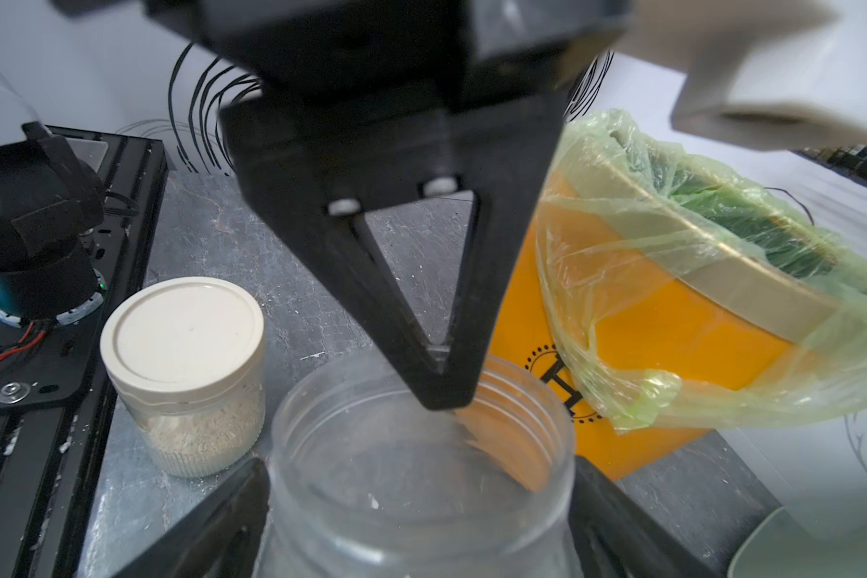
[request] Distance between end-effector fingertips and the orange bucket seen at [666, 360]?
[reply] ~7.0 inches.
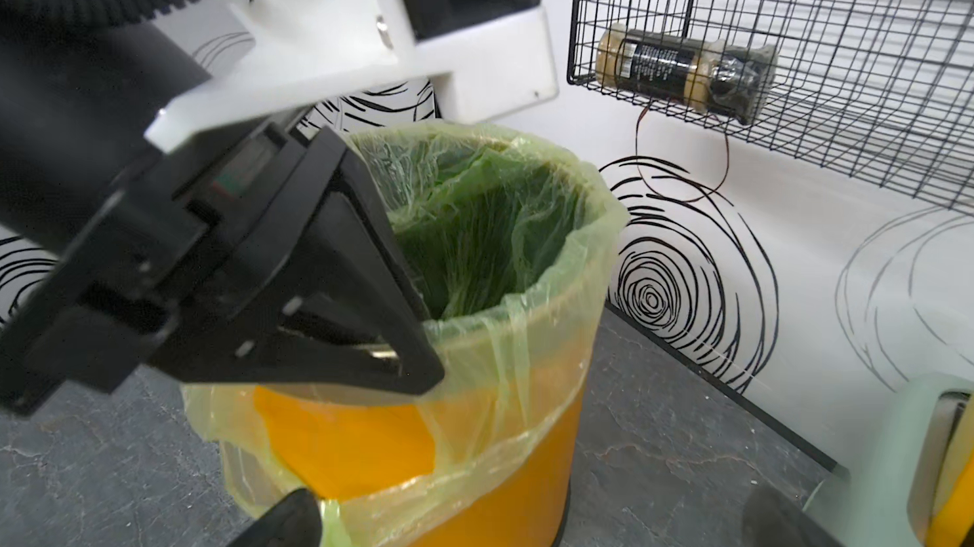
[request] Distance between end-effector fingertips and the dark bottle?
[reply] ~9.9 inches.
